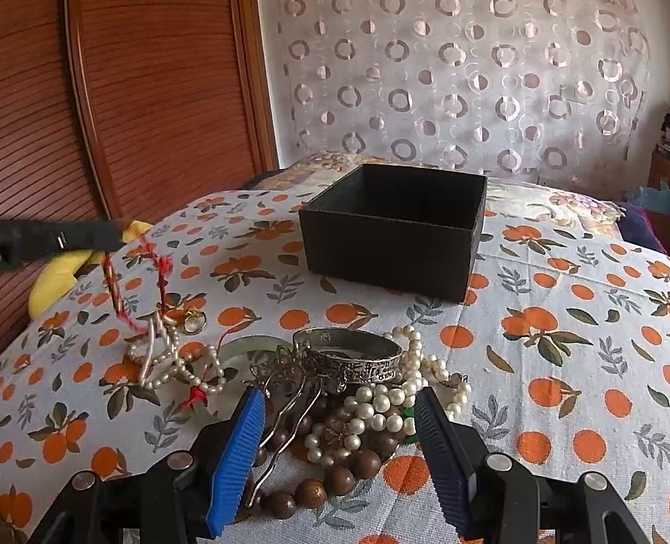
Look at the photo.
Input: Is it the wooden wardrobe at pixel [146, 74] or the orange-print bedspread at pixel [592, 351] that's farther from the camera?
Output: wooden wardrobe
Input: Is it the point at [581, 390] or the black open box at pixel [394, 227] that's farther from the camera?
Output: black open box at pixel [394, 227]
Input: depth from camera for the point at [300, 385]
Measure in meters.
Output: 0.163
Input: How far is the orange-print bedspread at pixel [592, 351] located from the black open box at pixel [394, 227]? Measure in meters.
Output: 0.159
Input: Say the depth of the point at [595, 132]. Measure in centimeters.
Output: 141.9
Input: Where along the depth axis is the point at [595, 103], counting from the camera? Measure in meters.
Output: 1.335
